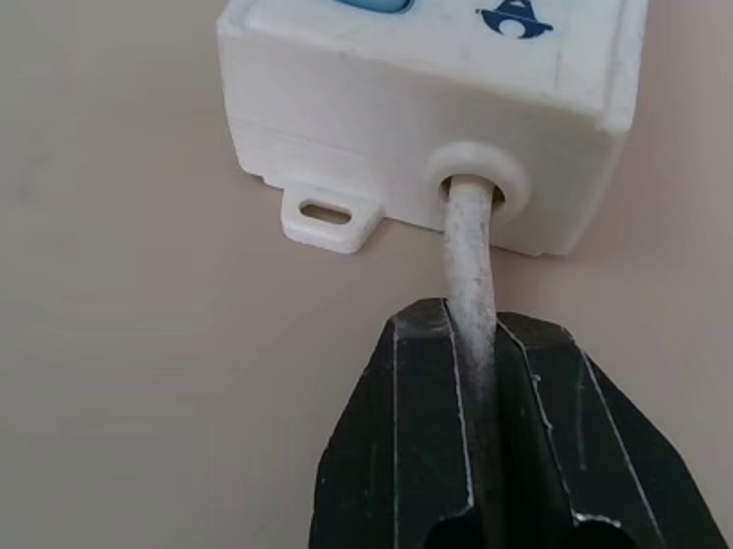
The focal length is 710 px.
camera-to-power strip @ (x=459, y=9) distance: 0.102 m.
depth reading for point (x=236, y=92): 0.107 m.
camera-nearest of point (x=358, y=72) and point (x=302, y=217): Point (x=358, y=72).
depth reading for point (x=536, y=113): 0.095 m.
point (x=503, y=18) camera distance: 0.102 m.
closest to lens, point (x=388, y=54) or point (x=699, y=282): Point (x=388, y=54).
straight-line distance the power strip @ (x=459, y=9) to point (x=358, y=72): 0.019 m.
